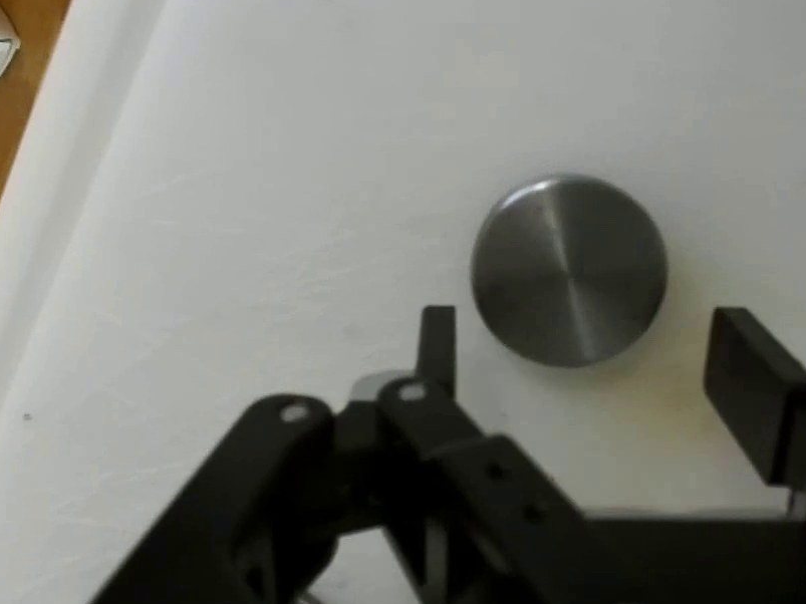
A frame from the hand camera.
For the lid-like metal disc at (570, 272), is its width over 0.9 inches? Return a boolean.
true
What is the distance between the camera and the lid-like metal disc at (570, 272)?
roughly 6 inches
